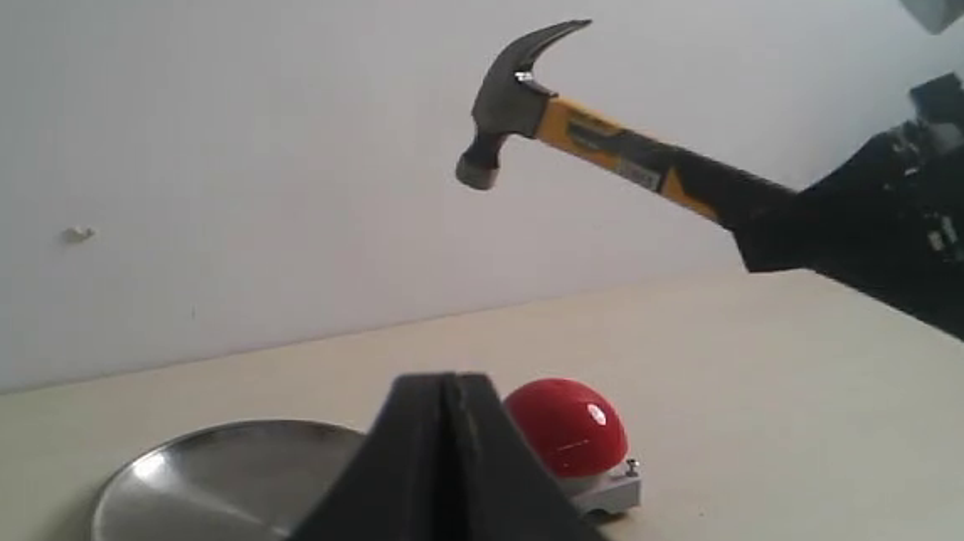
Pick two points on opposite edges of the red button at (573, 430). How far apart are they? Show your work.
True size ≈ 7.1 cm
Opposite edges: (541, 379), (601, 473)
Apparent size = √((601 - 541)² + (473 - 379)²) = 112 px
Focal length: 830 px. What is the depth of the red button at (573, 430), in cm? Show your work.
Distance from the camera = focal length × true size / apparent size = 830 × 7.1 / 112 = 52.6 cm
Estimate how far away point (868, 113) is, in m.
1.18
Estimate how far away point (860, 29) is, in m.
1.11
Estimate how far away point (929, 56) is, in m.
1.22
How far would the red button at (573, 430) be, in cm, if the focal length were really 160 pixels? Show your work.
Distance from the camera = focal length × true size / apparent size = 160 × 7.1 / 112 = 10.1 cm
